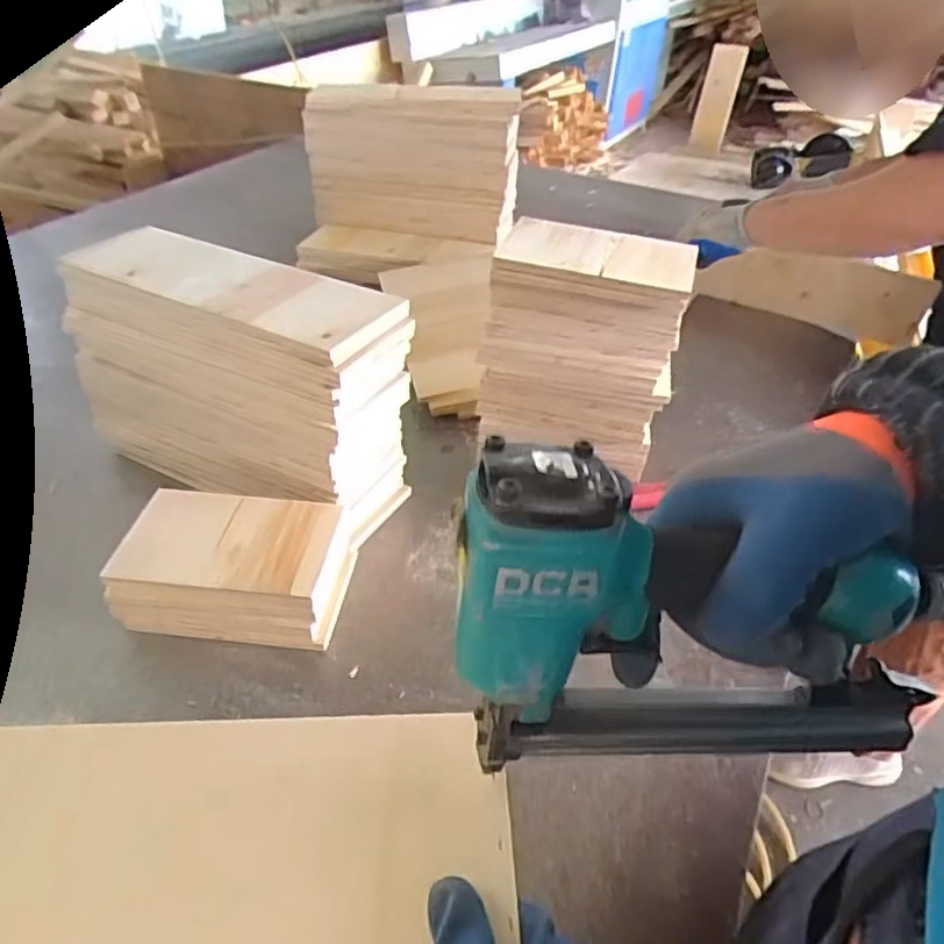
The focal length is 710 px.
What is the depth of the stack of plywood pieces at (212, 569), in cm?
65.9
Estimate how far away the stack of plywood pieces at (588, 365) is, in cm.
75.7
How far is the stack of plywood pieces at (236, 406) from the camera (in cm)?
74.8
